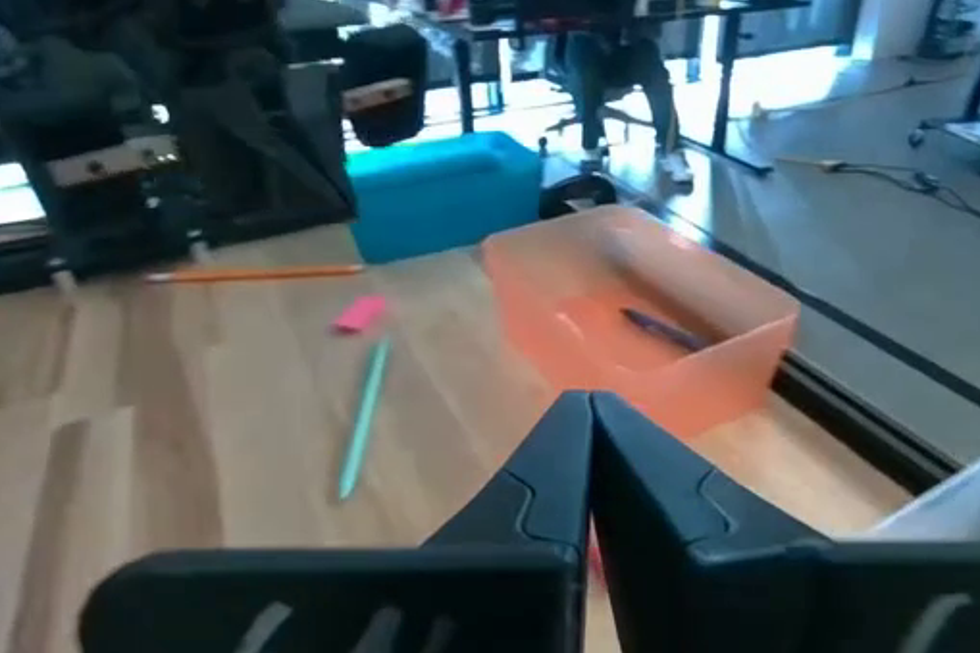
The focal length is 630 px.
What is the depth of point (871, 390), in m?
1.708
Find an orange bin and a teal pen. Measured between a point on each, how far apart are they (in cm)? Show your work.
Orange bin: pixel (593, 262), depth ≈ 49.8 cm
Teal pen: pixel (372, 388), depth ≈ 40.6 cm
Gap in the image plane ≈ 17.6 cm
Depth gap = 49.8 − 40.6 = 9.2 cm
Total distance = √(gap in the image plane² + depth gap²) = √(17.6² + 9.2²) = 19.9 cm
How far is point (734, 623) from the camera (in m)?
0.048
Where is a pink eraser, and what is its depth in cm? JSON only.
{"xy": [359, 316], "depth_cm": 48.4}
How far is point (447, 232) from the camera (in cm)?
57.2
